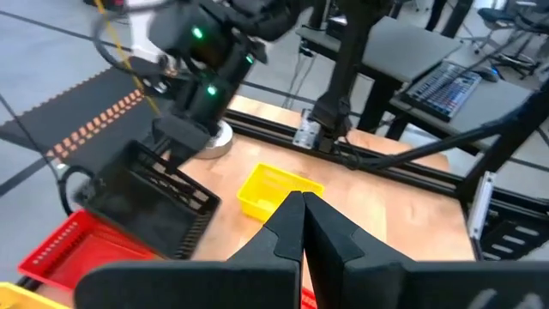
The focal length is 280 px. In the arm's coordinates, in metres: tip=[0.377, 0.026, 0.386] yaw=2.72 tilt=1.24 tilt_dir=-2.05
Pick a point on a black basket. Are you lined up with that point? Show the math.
Black basket: at (151, 202)
Going straight down, the gripper lands: below the picture
Offset right in the picture ≈ -0.159 m
Offset up in the picture ≈ 0.203 m
Picture right, in the arm's axes = (cos(yaw), sin(yaw)) = (cos(2.72), sin(2.72)) = (-0.912, 0.409)
Picture up, in the arm's axes = (-sin(yaw), cos(yaw)) = (-0.409, -0.912)
Move = offset right × picture right + offset up × picture up = -0.159 × (-0.912, 0.409) + 0.203 × (-0.409, -0.912) = (0.062, -0.250) m
Goal = tip + move = (0.377, 0.026) + (0.062, -0.250) = (0.439, -0.224) m
Length of the move = √(0.062² + (-0.250)²) = 0.258 m
Lined up (within 0.02 m)? 0.258 ≥ 0.02, so no
